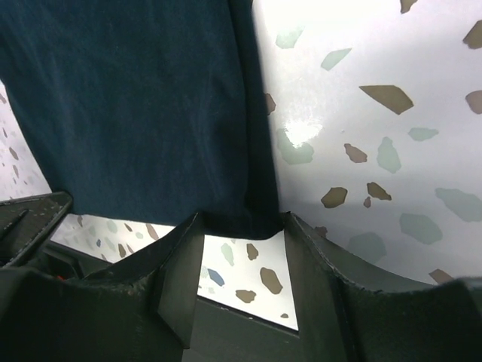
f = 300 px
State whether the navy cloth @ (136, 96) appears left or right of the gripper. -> Left.
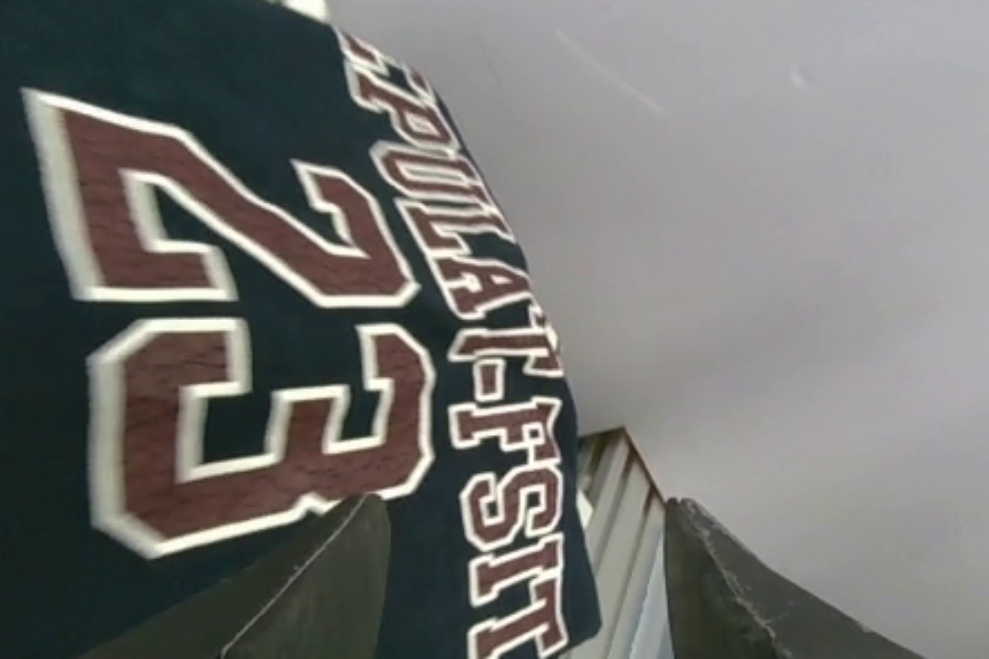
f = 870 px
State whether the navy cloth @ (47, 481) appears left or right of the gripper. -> Left.
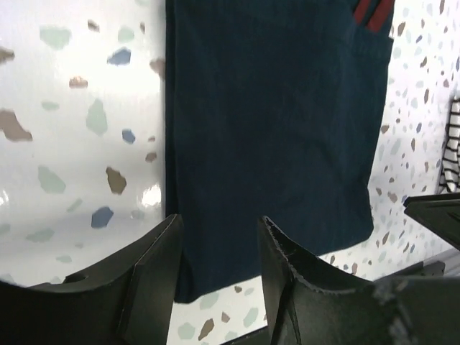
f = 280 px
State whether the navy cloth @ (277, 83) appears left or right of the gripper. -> Right.
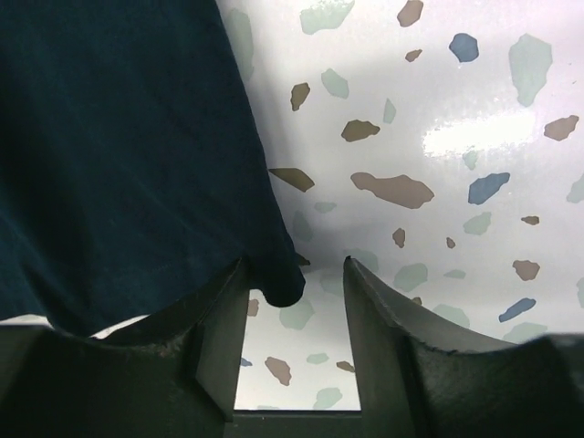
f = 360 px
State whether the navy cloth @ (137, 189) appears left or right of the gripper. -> Left.
